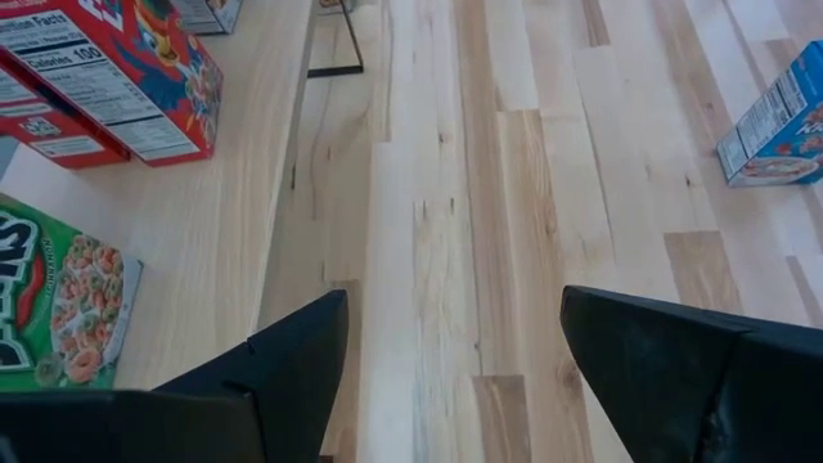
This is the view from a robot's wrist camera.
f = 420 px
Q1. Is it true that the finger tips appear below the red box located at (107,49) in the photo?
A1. Yes.

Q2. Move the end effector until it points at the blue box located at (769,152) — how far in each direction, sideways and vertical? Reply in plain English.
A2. 0.269 metres right and 0.006 metres up, then it's aligned.

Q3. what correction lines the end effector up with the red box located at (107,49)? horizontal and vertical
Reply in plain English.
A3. The move is 0.149 metres left and 0.071 metres up.

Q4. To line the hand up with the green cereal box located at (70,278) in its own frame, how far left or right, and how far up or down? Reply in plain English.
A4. To line the gripper up with the green cereal box located at (70,278) in its own frame, it should move 0.167 metres left and 0.027 metres down.

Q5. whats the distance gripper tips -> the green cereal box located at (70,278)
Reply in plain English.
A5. The fingertips are 0.184 metres from the green cereal box located at (70,278).

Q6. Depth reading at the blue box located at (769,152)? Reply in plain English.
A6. It's roughly 0.325 metres from the lens.

